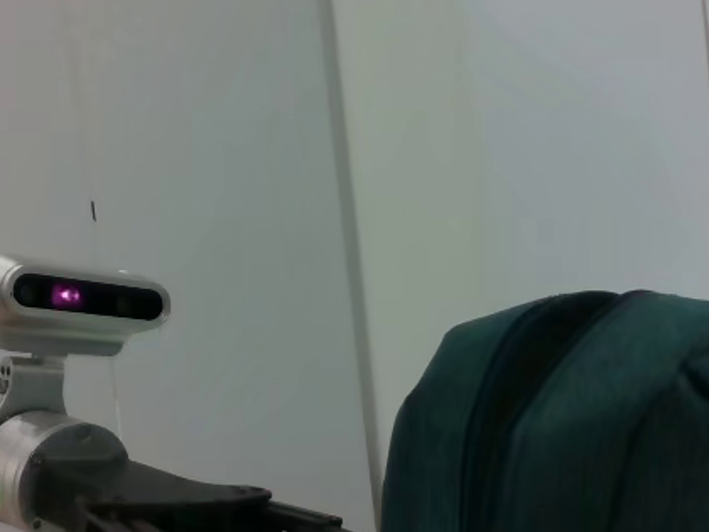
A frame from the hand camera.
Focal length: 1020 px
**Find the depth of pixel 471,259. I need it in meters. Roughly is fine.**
1.02 meters.

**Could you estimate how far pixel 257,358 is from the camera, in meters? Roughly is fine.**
1.28 meters.

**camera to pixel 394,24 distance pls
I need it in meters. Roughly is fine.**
1.13 meters.

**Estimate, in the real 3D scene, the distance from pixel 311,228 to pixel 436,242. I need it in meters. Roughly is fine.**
0.25 meters.

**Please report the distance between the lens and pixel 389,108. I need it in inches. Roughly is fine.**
46 inches.

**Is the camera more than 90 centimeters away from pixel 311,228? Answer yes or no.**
Yes.

